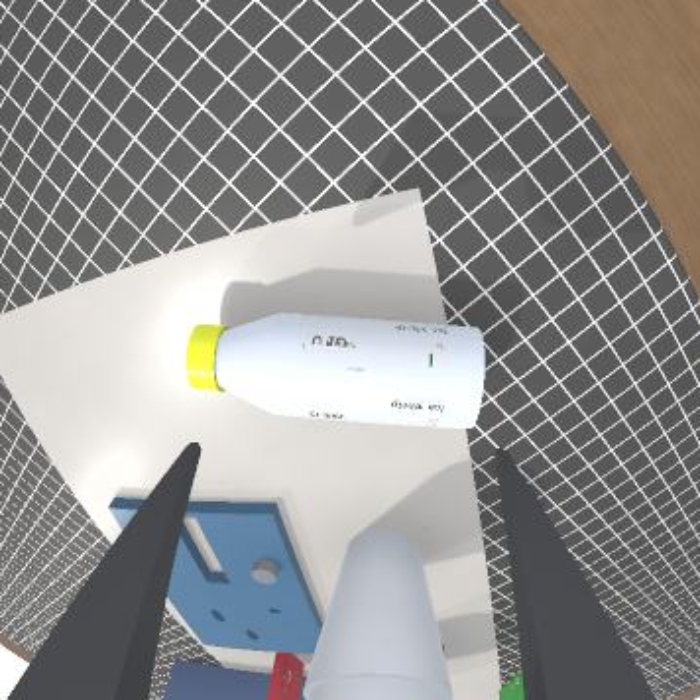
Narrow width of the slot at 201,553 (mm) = 20
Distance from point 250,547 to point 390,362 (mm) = 184
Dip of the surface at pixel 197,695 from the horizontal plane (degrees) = 90
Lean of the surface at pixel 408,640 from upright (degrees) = 8
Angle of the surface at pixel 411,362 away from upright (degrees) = 48
